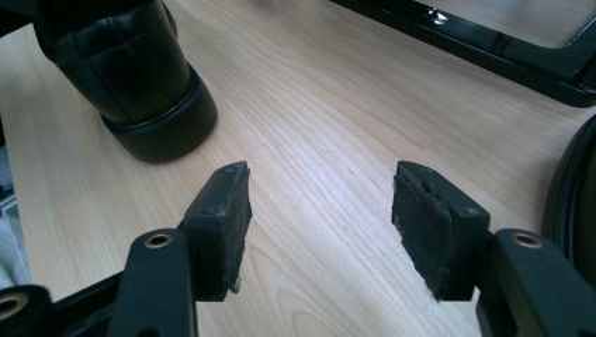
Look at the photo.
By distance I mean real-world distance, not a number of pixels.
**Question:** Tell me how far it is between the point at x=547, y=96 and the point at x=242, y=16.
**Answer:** around 28 cm

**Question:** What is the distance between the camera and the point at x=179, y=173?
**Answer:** around 23 cm

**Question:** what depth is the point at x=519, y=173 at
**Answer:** around 18 cm

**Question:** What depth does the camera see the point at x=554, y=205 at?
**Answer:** around 16 cm

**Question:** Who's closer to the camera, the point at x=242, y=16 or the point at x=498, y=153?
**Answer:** the point at x=498, y=153

